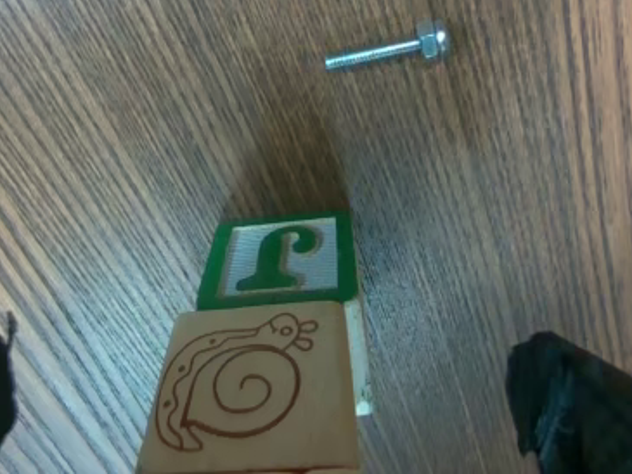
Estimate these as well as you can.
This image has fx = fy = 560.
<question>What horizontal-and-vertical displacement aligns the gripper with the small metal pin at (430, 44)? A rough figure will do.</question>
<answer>Right by 29 mm / up by 48 mm.</answer>
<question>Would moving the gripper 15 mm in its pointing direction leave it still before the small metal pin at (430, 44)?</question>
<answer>Yes.</answer>
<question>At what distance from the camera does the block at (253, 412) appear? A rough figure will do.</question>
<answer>78 mm.</answer>
